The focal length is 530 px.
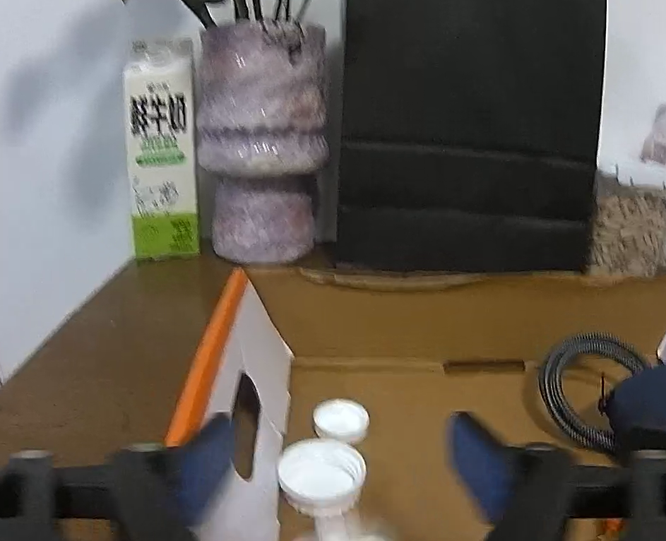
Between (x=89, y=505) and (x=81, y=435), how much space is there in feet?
0.729

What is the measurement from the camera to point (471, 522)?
223mm

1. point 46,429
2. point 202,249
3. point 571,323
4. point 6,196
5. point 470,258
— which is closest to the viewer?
point 46,429

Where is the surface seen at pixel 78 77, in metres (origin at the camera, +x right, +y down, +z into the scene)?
(-0.326, -0.249, 0.588)

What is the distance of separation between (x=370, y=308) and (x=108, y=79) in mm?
475

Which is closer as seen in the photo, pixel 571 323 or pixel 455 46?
pixel 571 323

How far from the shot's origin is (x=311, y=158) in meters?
0.505

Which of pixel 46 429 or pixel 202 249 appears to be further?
pixel 202 249

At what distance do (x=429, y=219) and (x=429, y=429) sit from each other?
0.262 meters

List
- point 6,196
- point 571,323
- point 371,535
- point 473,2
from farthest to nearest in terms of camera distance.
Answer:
point 6,196
point 473,2
point 571,323
point 371,535

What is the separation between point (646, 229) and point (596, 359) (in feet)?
0.780

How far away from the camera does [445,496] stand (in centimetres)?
24.0

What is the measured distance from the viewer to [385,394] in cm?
32.3

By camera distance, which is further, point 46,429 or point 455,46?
point 455,46

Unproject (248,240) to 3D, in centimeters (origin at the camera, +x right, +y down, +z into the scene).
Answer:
(-8.5, -3.1, 52.9)

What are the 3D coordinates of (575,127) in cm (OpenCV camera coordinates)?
(23.4, -14.0, 46.0)

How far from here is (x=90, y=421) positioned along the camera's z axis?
0.289m

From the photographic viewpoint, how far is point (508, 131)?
1.559 ft

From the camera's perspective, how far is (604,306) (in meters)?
0.337

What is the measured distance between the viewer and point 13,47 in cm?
57.5

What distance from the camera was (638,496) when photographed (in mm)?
74

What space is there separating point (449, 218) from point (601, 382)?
0.232 meters

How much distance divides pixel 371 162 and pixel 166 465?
43.0 cm
